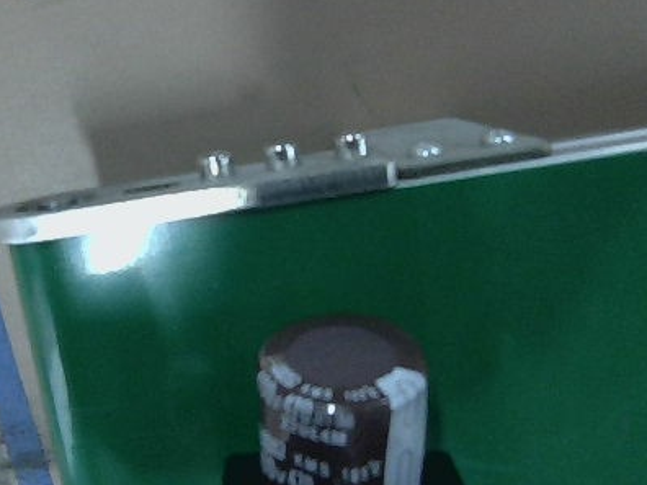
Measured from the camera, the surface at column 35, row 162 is 8.3 in away.
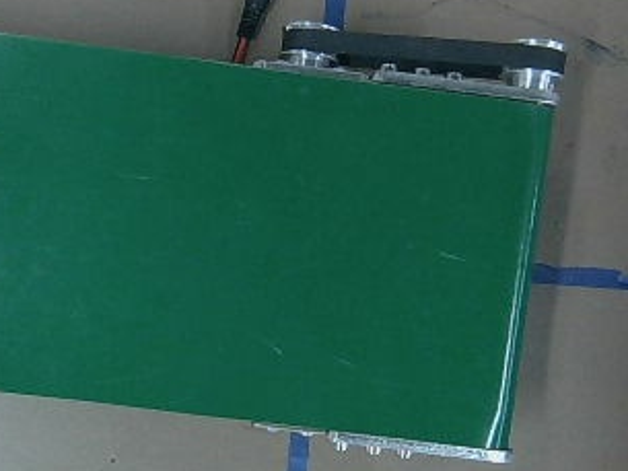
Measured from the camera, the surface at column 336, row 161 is 16.1 in away.
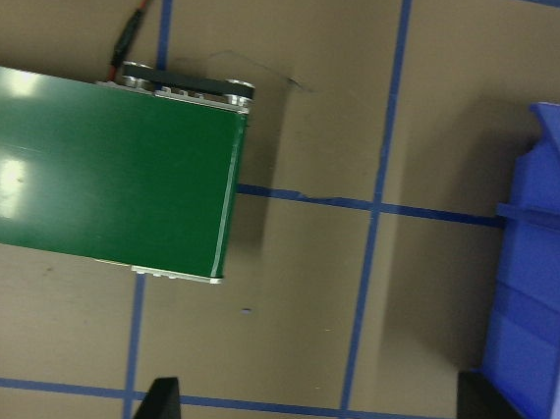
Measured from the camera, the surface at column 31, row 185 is 15.6 in away.
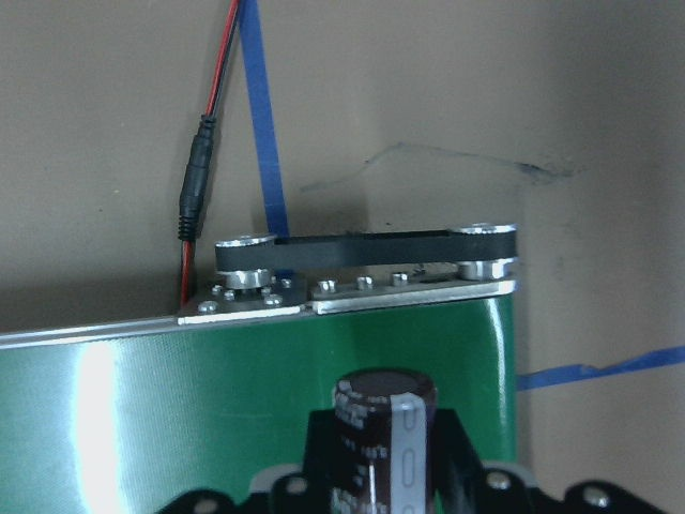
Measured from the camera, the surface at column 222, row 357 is 7.2 in away.
